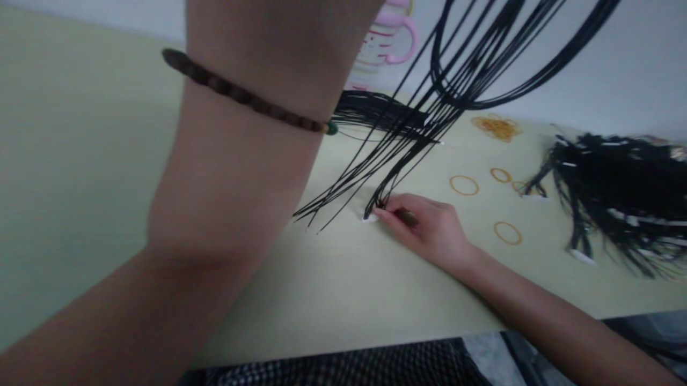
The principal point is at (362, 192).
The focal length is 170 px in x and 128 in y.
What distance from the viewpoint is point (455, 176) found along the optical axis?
0.293 metres

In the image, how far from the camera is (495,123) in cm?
45.4

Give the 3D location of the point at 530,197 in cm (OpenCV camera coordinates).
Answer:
(30.5, 1.3, 30.8)

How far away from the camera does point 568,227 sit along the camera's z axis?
0.280 metres

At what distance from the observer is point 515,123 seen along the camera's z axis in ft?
1.630

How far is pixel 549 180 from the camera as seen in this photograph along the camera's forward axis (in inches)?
13.87

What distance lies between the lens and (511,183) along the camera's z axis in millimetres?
322

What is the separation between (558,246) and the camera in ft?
0.827

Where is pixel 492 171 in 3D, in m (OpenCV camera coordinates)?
(0.252, -0.053, 0.329)

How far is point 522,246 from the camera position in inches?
9.49

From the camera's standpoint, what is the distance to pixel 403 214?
196 mm

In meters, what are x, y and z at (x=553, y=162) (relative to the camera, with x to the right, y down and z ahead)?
(0.450, -0.094, 0.400)
